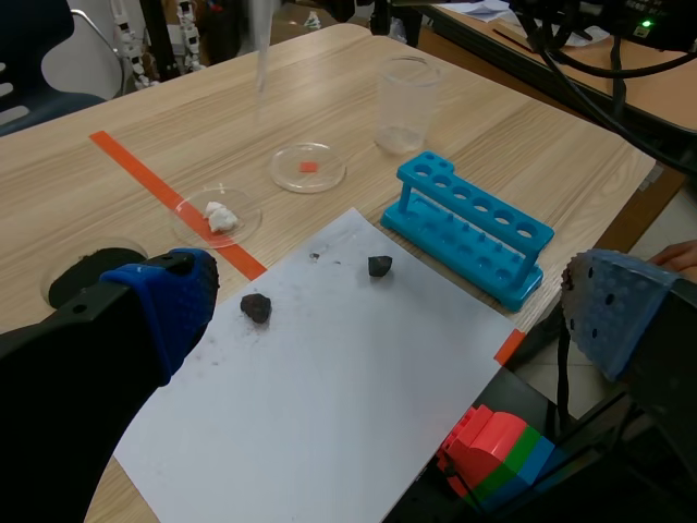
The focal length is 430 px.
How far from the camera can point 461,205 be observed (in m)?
0.38

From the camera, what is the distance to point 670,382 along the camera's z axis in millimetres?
79

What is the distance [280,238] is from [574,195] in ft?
1.18

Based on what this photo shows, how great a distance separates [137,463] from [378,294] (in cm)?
22.9

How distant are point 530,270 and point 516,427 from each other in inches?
10.74

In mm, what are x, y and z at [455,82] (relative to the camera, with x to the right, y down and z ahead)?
(170, -306, 698)

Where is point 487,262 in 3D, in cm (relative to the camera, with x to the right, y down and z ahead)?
(13.0, -0.7, 41.2)

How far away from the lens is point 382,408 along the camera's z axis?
325 mm

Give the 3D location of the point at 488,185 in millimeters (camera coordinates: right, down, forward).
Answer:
(166, -102, 520)

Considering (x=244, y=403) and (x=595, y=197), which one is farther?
(x=595, y=197)

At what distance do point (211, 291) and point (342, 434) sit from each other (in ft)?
0.76

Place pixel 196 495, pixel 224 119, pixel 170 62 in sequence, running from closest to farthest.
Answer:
1. pixel 196 495
2. pixel 224 119
3. pixel 170 62

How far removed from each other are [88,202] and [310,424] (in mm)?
338

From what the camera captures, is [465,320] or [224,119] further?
[224,119]

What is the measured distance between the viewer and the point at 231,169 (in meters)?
0.50

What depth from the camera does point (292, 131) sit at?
0.56 m

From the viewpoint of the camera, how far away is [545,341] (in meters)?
1.15

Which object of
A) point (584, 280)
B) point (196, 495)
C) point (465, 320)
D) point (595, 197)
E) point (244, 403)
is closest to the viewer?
point (584, 280)

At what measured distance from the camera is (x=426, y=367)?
351 mm

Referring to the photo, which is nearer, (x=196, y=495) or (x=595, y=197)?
(x=196, y=495)

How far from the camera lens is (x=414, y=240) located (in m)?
0.44

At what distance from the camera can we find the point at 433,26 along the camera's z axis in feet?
3.23

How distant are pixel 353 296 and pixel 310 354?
0.07 m
